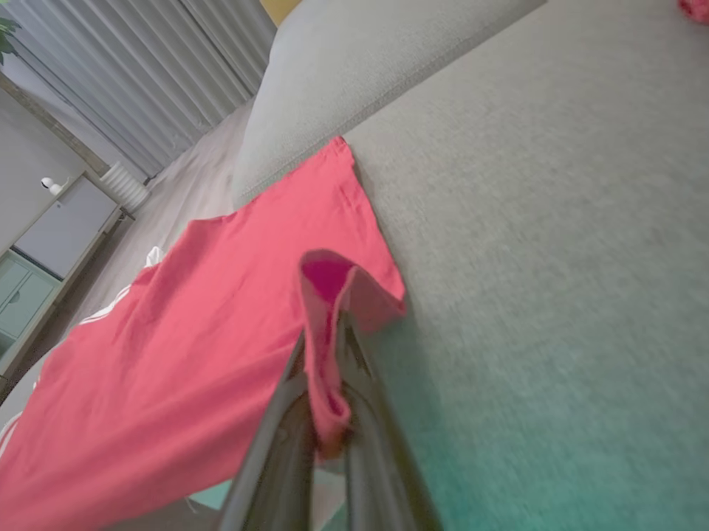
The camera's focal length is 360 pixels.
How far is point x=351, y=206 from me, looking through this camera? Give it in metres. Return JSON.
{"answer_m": 0.23}
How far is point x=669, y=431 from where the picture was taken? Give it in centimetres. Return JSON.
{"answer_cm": 10}
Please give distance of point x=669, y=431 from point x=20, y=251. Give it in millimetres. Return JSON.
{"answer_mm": 2635}
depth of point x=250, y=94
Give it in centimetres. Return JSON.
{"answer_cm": 335}
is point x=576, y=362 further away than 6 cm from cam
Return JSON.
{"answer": true}
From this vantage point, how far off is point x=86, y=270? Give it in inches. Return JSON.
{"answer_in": 104}
